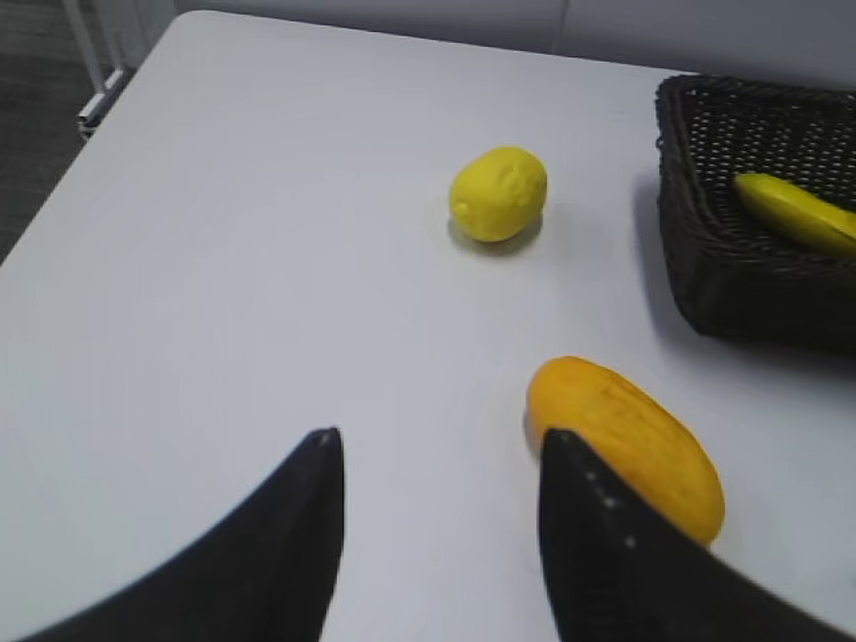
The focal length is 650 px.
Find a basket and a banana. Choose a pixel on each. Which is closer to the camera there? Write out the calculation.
Basket: at (742, 281), depth ≈ 37.8 cm
Banana: at (799, 214), depth ≈ 46.3 cm
Compare the depths: 37.8 < 46.3
Closer: basket
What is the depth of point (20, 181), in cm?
149.3
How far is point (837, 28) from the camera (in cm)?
67.4
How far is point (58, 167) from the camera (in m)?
1.526
